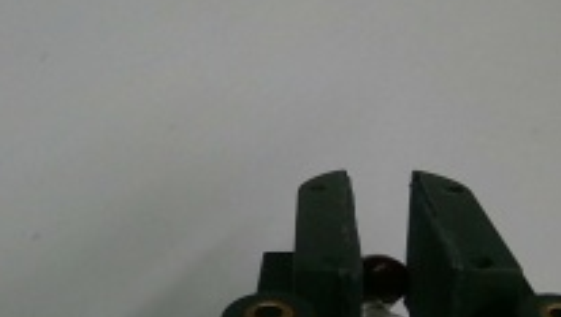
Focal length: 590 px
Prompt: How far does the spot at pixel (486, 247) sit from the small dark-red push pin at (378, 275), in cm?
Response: 2.4 cm

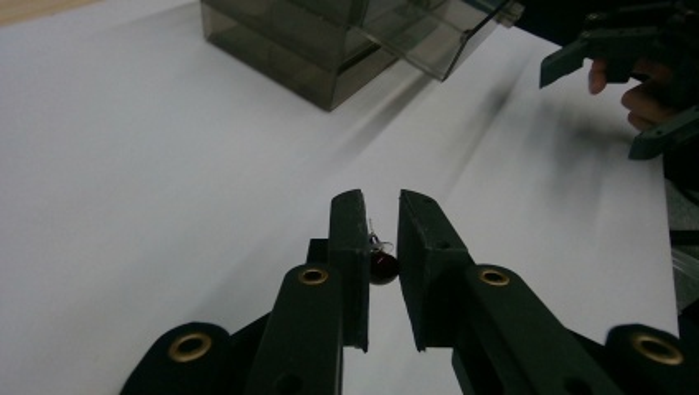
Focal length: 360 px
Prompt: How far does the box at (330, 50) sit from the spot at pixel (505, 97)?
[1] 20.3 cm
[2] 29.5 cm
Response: [1] 20.3 cm

